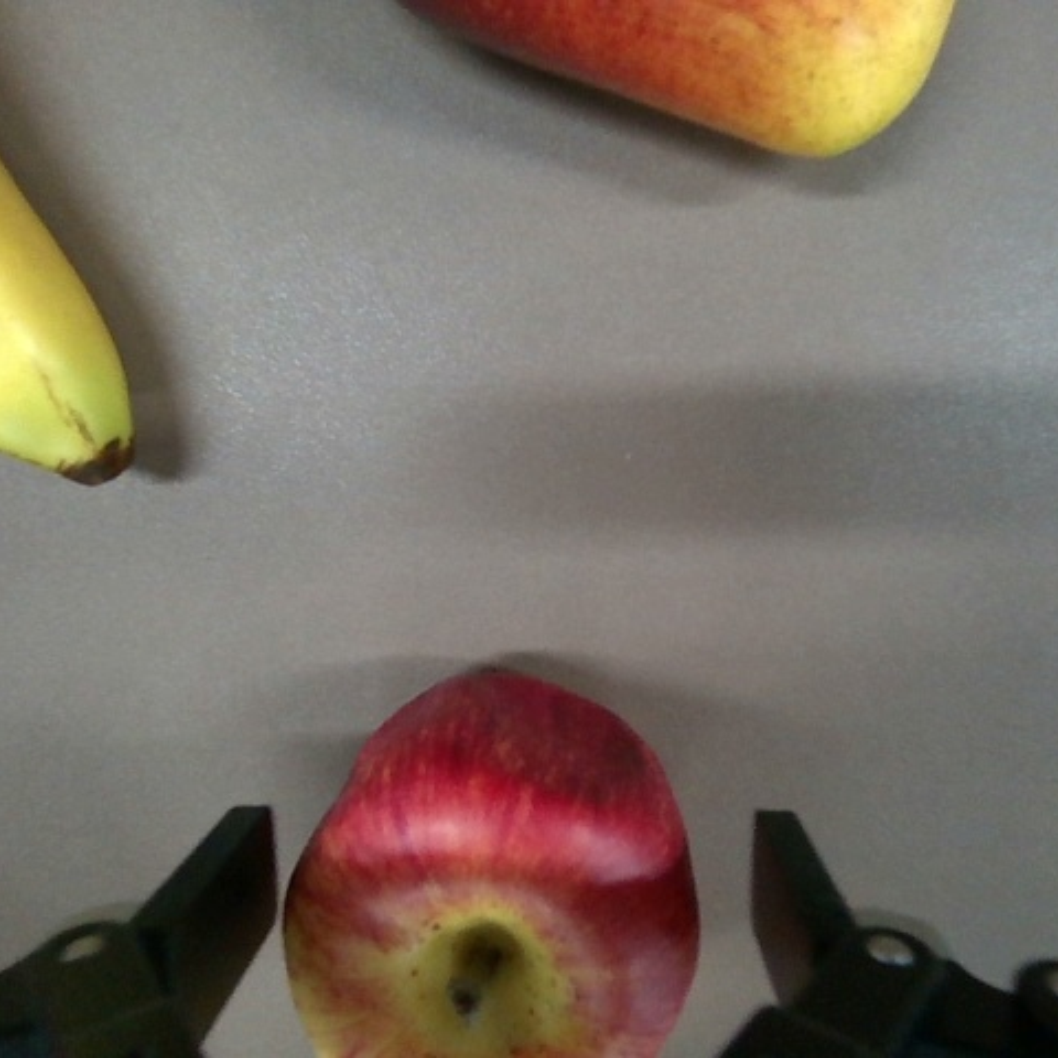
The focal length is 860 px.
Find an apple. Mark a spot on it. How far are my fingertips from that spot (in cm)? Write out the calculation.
Where the fingertips would meet: at (513, 861), depth: about 16.4 cm
Apple: at (494, 893), depth: about 12.2 cm
Ahead = object depth - fingertip depth = 12.2 - 16.4 = -4.2 cm
Right of the fingertips: about 0.0 cm
Down from the fingertips: about -1.1 cm
Straight-line distance = sqrt(ahead^2 + right^2 + down^2) = sqrt((-4.2)^2 + 0.0^2 + (-1.1)^2) = 4.3 cm
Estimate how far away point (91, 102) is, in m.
0.17
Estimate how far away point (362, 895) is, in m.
0.12
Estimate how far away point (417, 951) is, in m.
0.12
